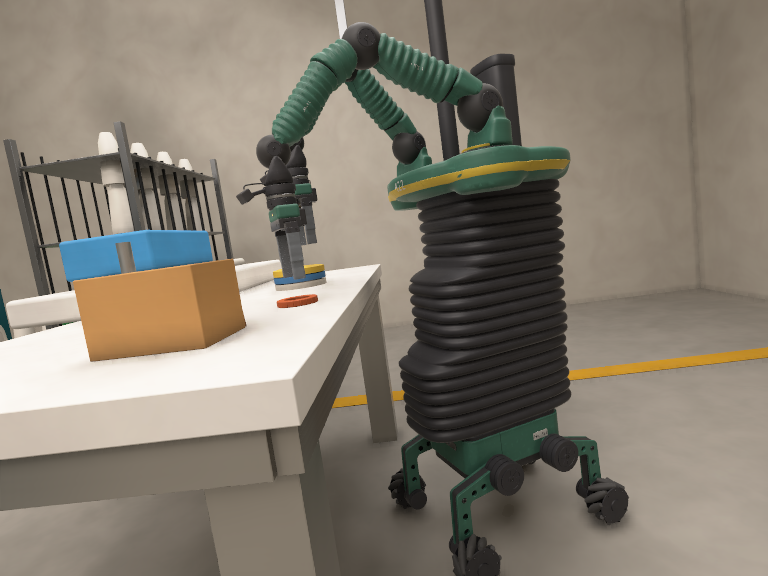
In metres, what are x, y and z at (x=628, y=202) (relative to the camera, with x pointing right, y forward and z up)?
(2.347, 4.271, 0.821)

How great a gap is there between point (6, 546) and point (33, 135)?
14.177 ft

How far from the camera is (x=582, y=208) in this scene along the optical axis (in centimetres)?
429.6

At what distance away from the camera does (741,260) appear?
3765 millimetres

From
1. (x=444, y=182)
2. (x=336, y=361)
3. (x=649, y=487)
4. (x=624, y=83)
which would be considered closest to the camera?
(x=336, y=361)

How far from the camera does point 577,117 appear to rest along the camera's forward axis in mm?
4198

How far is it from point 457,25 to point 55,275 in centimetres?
472.0

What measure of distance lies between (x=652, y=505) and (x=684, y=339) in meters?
1.905

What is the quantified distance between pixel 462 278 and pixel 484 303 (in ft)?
0.300

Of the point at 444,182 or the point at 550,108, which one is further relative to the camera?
the point at 550,108

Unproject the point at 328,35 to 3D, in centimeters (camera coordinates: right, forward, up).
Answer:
(-52.5, 420.7, 238.7)

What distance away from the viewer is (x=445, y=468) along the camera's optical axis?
5.628 feet

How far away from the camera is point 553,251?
4.047ft

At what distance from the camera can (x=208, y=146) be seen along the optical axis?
14.370 feet

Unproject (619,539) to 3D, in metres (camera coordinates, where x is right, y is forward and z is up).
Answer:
(0.650, 1.229, -0.695)

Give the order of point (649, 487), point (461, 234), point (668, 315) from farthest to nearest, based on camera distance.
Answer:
point (668, 315) → point (649, 487) → point (461, 234)

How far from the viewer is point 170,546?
57.91 inches

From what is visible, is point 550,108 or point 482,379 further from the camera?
point 550,108

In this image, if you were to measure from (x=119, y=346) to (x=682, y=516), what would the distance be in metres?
1.512

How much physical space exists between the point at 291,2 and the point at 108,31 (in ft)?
5.911

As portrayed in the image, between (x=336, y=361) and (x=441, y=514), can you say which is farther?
(x=441, y=514)

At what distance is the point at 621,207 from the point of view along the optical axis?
14.039 ft

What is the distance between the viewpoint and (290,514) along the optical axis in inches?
19.49
